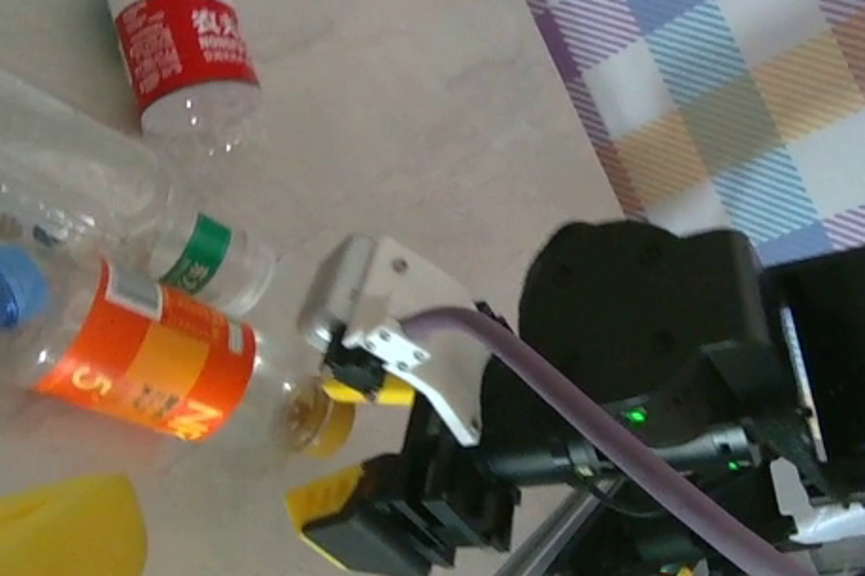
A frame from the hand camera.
[request] how far till the fingertips are even with the blue cap at [8, 293]
(in millimetres)
[reply] 175 millimetres
[request] In the left-right direction, how far is the blue cap at [8, 293] from the fingers? (in millimetres)
[reply] 191 millimetres to the left
